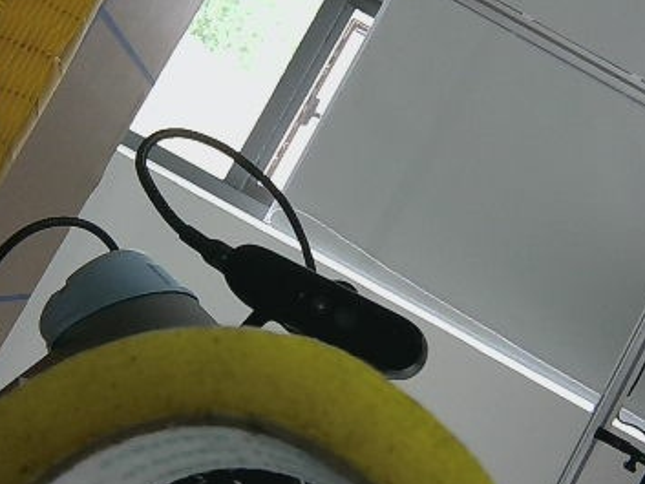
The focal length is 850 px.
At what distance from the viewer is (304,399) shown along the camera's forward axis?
0.413 feet

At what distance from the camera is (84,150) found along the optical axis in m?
1.222

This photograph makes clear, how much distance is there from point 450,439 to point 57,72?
71.2 cm

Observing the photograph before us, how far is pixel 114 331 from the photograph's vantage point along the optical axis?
15.35 inches

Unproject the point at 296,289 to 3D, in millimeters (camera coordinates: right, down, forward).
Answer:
(-10, 18, 324)

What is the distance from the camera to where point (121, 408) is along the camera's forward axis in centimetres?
12.6

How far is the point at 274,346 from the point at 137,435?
0.024 metres

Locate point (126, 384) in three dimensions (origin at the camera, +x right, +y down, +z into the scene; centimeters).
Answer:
(-2.9, 2.1, 12.7)

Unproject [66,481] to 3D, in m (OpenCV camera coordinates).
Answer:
(-0.039, 0.036, 0.129)

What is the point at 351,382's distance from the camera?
0.416ft

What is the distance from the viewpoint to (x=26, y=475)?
12.6 cm

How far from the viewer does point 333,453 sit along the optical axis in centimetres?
12.5

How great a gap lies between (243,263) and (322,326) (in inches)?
1.55

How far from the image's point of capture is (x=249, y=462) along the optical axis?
0.140 metres

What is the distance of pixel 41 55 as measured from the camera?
0.759 m
